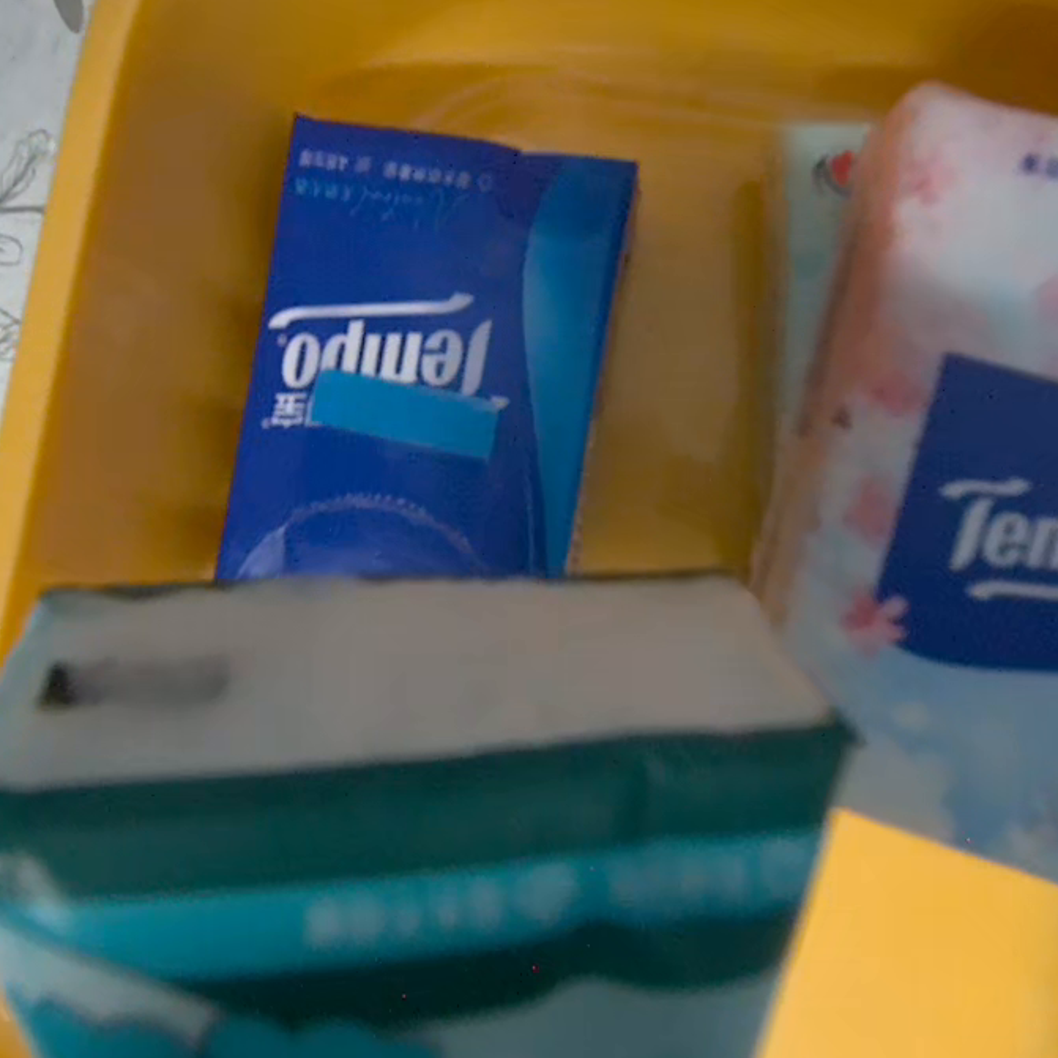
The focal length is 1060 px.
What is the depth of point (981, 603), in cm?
11.1
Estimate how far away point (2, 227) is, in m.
0.196
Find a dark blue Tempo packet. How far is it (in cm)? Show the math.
Location: (451, 246)
Endpoints: (259, 342), (593, 399)
Span in pixels = sqrt((593 - 259)**2 + (399 - 342)**2) = 339 px
Physical span ~ 4.7 cm
Depth = focal length * physical span / span in pixels = 1060 * 4.7 / 339 = 14.7 cm
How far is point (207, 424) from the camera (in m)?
0.150
